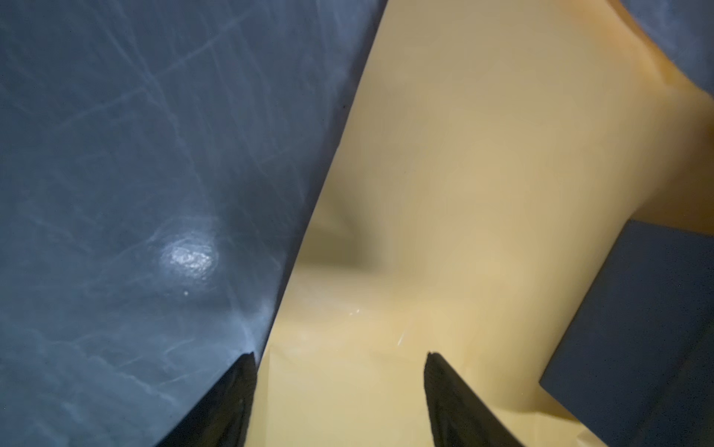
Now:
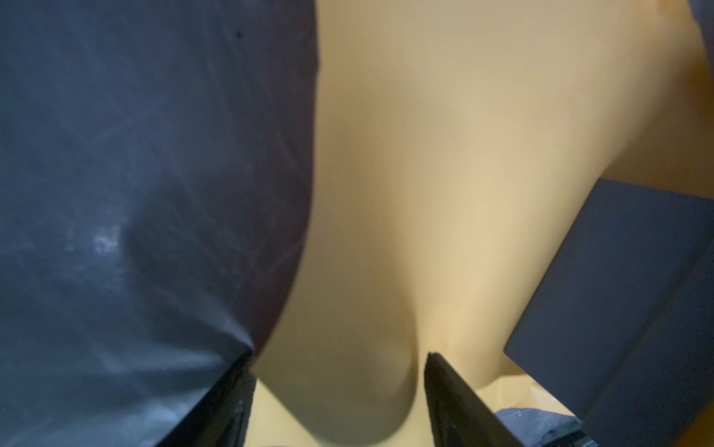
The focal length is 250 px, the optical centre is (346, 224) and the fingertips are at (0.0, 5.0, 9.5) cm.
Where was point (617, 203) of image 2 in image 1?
[650, 242]
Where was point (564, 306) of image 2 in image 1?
[595, 337]
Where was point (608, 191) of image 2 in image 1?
[639, 231]
